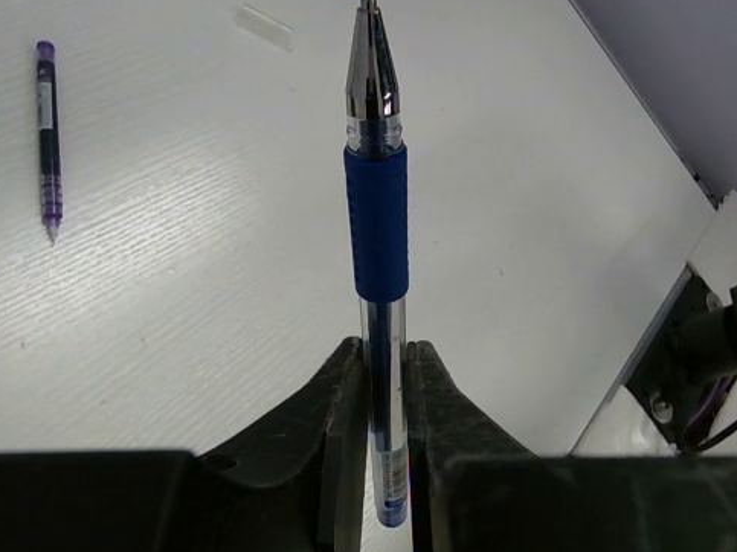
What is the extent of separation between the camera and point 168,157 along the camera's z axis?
377 millimetres

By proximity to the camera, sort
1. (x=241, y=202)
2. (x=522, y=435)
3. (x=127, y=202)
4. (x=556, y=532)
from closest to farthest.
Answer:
(x=556, y=532) < (x=127, y=202) < (x=241, y=202) < (x=522, y=435)

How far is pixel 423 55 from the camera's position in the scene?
0.529 m

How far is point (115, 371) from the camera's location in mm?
321

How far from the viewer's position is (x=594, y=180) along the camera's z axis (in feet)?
1.953

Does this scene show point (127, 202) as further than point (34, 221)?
Yes

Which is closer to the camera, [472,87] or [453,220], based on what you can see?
[453,220]

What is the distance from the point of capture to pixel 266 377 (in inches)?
14.17

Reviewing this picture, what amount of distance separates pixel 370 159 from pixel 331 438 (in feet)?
0.142

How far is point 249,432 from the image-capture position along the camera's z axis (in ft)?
0.295

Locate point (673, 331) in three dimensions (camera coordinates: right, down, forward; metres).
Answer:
(0.298, 0.054, 0.560)

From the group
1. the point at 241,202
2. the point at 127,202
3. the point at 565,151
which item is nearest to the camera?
the point at 127,202

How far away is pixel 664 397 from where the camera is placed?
1.730 ft

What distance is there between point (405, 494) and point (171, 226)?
0.852 feet

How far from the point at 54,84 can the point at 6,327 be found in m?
0.143

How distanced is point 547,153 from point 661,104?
0.280 m

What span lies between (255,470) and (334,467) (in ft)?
0.056

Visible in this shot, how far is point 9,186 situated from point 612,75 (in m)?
0.627

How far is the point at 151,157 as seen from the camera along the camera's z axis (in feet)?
1.217

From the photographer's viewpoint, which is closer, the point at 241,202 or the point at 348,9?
the point at 241,202

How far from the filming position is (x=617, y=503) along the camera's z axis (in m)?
0.031

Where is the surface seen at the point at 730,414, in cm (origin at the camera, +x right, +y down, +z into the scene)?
(36.9, 14.1, 57.8)

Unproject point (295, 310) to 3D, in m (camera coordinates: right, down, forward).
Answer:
(-0.046, 0.022, 0.384)
